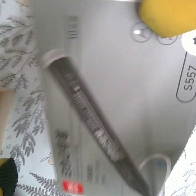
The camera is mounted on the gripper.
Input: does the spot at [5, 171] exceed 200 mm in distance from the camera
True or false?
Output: False.
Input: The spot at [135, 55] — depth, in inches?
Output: Roughly 3.2 in.
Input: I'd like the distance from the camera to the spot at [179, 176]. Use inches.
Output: Estimated at 8.9 in.
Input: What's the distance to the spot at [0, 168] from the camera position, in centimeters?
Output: Estimated at 8.5 cm.
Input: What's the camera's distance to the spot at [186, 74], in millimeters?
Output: Roughly 81 mm from the viewpoint.
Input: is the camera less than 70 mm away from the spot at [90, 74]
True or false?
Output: False.
